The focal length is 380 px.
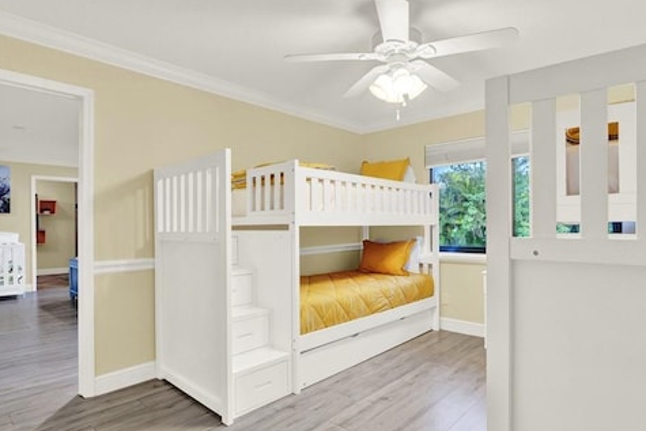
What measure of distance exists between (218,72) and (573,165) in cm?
272

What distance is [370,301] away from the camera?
3.02 meters

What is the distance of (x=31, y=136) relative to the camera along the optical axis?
5.18m

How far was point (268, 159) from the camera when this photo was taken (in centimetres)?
375

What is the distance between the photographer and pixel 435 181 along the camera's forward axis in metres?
4.15

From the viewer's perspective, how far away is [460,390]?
7.79 ft

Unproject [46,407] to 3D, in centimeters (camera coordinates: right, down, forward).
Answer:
(-165, 116, 246)

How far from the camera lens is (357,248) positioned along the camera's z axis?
4.57m

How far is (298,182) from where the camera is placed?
2560 mm

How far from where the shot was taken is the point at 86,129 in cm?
268

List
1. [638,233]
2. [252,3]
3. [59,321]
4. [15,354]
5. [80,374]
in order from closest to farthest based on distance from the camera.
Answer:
[638,233], [252,3], [80,374], [15,354], [59,321]

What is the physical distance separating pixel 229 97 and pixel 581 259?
10.4 ft

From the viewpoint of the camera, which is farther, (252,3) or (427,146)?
(427,146)

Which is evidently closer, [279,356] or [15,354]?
[279,356]

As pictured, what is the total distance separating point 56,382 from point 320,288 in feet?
6.30

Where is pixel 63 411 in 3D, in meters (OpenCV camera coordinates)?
(-1.52, 1.16, 2.40)

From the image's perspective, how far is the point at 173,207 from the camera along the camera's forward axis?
2740 mm

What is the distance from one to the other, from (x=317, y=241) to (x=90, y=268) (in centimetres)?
211

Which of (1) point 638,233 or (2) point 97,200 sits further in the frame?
(2) point 97,200

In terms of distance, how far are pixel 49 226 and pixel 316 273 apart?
22.5ft

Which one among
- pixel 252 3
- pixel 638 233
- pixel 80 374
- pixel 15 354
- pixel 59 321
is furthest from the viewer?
pixel 59 321

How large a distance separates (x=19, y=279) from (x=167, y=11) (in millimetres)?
5613

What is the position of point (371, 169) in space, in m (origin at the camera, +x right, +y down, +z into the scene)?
(0.58, -0.53, 4.35)
